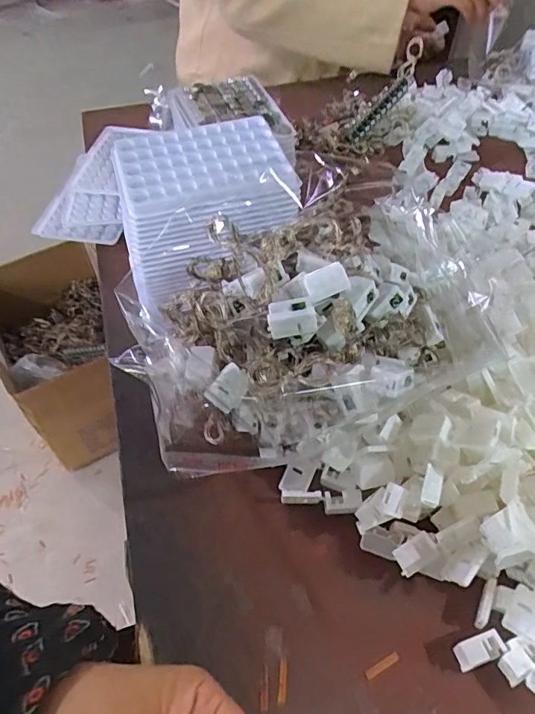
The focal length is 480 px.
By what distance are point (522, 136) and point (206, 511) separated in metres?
0.602

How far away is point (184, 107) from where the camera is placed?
535 millimetres

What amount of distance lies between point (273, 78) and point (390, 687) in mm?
905

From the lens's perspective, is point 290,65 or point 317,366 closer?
point 317,366

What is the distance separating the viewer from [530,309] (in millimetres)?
353

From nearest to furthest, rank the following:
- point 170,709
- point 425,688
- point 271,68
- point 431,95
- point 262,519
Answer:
point 170,709 < point 425,688 < point 262,519 < point 431,95 < point 271,68

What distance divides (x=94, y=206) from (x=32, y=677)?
17.55 inches

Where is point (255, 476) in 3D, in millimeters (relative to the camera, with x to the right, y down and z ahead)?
(-9, 88, 354)

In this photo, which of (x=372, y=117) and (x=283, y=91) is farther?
(x=283, y=91)

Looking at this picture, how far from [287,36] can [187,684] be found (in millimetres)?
876

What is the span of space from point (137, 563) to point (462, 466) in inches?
8.67

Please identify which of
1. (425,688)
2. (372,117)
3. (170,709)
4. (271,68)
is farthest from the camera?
(271,68)

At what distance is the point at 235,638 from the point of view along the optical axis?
0.290 metres

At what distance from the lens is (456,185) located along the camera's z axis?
55.7cm

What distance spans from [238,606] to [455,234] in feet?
1.275

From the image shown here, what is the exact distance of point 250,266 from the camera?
0.314 m

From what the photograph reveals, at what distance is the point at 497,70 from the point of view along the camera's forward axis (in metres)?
0.639

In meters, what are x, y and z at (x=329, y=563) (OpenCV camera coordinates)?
(0.041, 0.136, 0.316)

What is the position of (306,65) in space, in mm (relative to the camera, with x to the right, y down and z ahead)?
(71, -529, 873)

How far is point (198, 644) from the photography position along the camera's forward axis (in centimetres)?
29.0

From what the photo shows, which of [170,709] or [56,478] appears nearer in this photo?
[170,709]

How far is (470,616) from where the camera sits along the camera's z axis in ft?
0.972

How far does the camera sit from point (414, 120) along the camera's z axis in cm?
62.5
